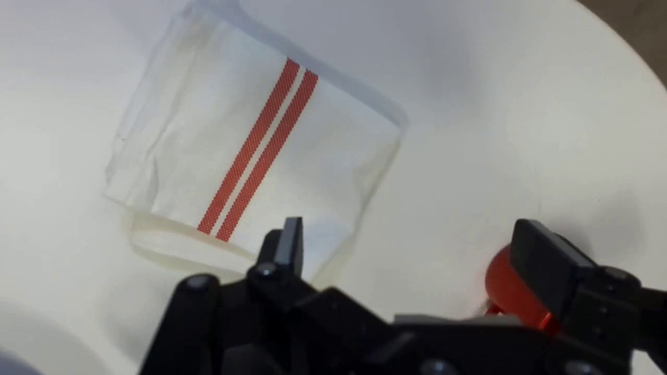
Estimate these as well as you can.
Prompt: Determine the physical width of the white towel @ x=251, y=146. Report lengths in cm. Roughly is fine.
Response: 19 cm

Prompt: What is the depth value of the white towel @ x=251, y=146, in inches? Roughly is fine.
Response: 11 in

